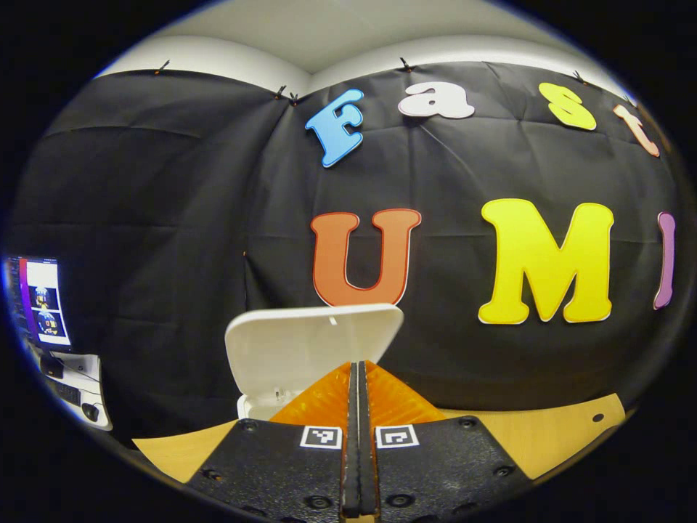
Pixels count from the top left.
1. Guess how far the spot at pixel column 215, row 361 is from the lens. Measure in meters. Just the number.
0.651
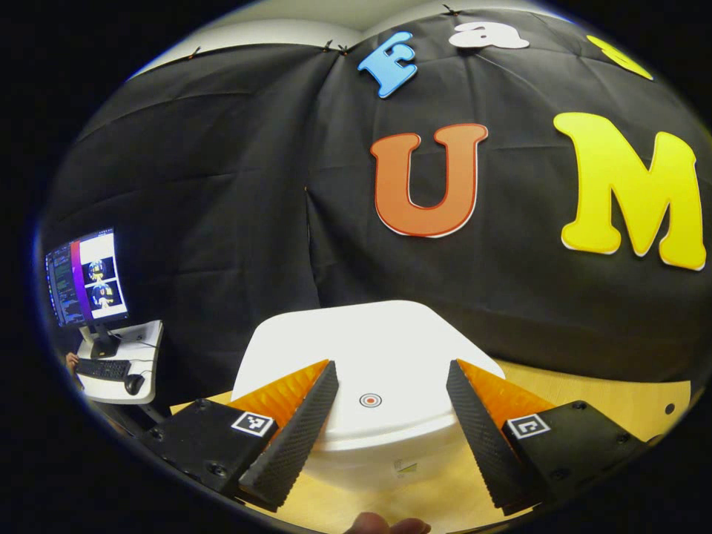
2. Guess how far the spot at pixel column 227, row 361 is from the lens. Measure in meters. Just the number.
0.782
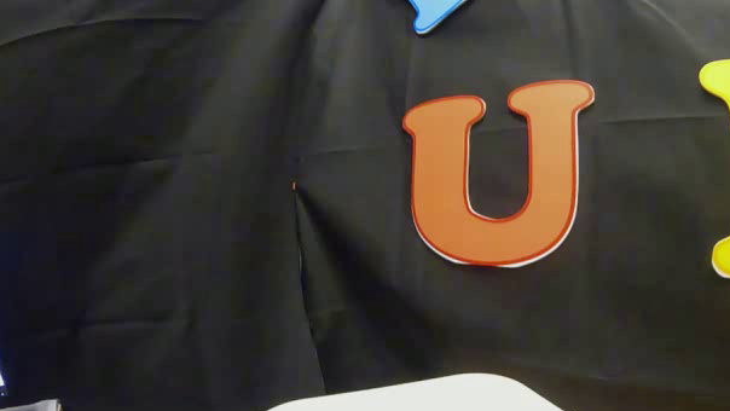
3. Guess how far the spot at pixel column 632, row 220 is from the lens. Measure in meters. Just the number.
0.373
